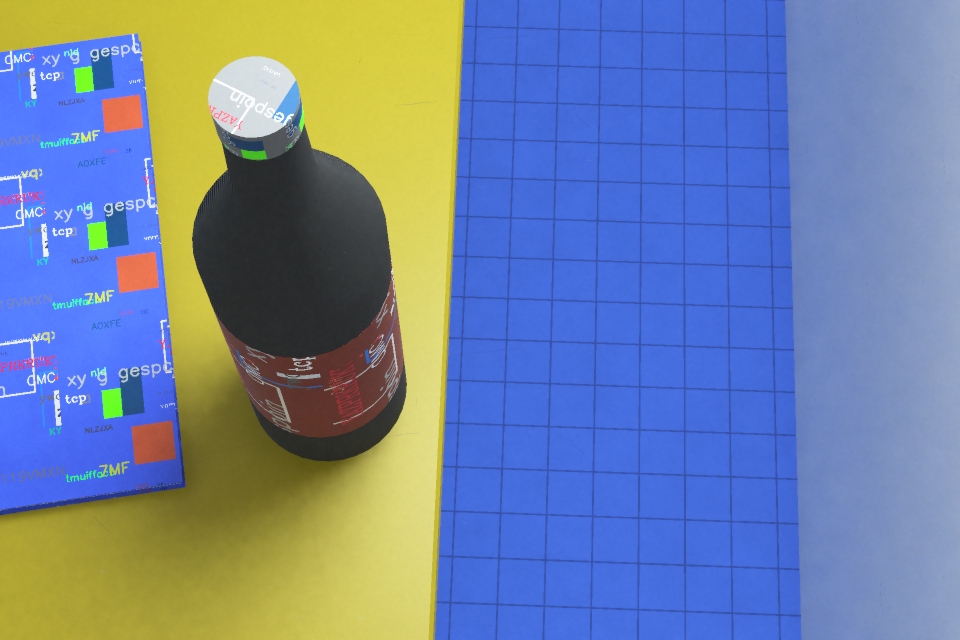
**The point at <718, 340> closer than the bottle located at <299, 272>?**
No.

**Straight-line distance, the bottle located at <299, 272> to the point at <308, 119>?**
Approx. 0.9ft.

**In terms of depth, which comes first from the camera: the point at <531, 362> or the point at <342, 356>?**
The point at <342, 356>.

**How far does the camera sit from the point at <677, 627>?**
Approx. 5.8ft.

